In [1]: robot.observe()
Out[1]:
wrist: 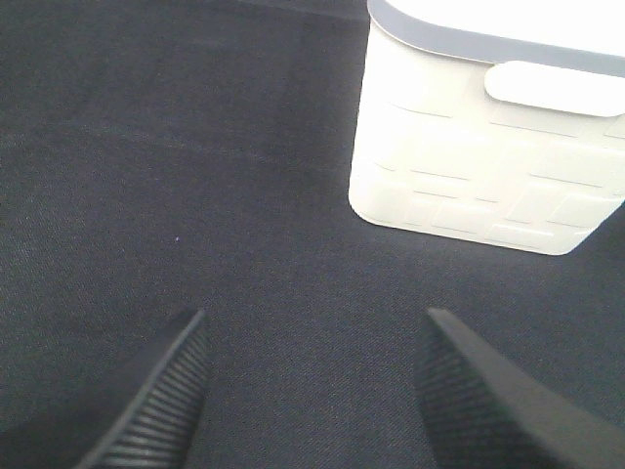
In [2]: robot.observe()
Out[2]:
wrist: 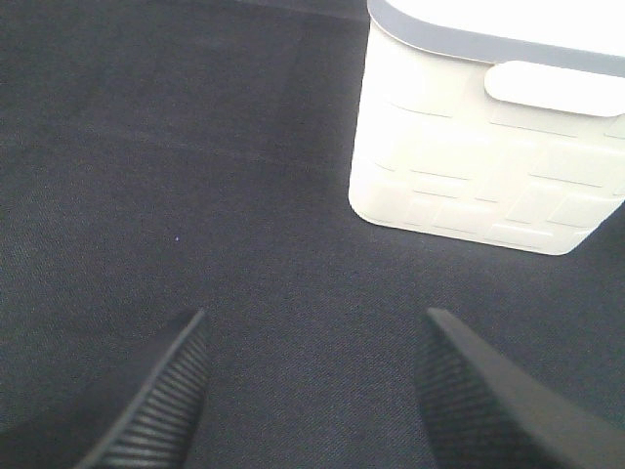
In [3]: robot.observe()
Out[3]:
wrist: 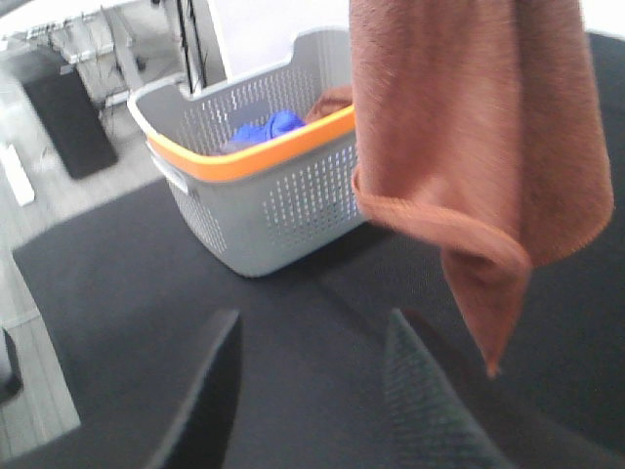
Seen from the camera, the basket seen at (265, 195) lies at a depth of 51.4 cm.
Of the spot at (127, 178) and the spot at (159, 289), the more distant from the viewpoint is the spot at (127, 178).
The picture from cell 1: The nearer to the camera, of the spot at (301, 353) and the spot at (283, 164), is the spot at (301, 353).
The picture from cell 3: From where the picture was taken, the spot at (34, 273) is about 67.9 cm away.
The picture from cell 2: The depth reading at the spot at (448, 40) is 29.7 cm.
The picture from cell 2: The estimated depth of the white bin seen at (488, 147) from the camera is 35.3 cm.
